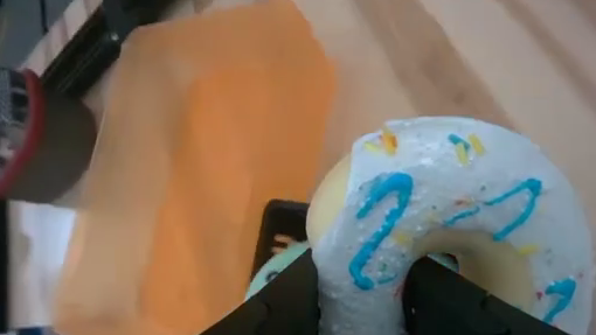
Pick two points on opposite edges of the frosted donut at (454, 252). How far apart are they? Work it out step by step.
True span ≈ 6.9 cm
Opposite edges: (315, 266), (593, 249)
Span in pixels = √((593 - 315)² + (266 - 249)²) = 279 px
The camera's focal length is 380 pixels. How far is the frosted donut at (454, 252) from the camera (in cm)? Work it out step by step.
Distance from the camera = focal length · true span / span in pixels = 380 · 6.9 / 279 = 9.4 cm
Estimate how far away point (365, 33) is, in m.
0.287
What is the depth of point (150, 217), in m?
0.358
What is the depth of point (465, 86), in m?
0.237
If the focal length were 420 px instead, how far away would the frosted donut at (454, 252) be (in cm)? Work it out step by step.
Distance from the camera = focal length · true span / span in pixels = 420 · 6.9 / 279 = 10.4 cm
